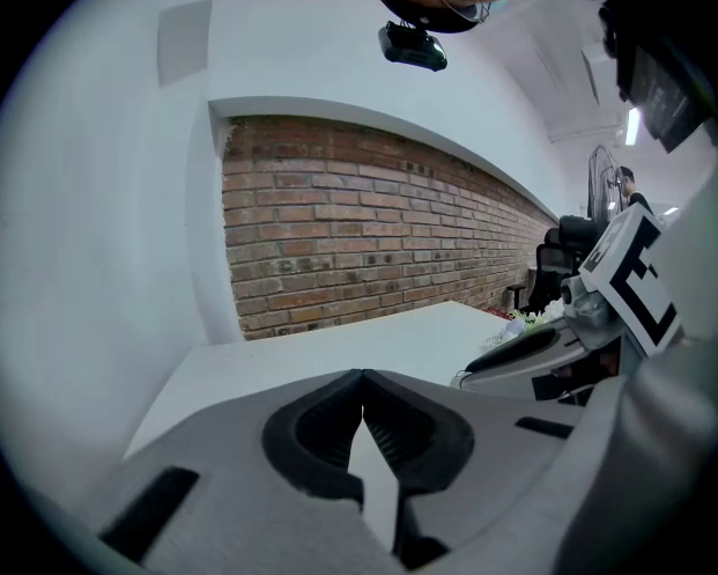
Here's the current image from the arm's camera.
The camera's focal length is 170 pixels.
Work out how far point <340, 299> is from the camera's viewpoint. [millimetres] 660 millimetres.
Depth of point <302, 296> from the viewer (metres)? 0.601 metres.
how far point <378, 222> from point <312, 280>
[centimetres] 34.1 centimetres.
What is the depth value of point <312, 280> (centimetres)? 60.5 centimetres.
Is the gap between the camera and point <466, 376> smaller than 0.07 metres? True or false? False.
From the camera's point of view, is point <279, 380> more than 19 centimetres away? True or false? True.
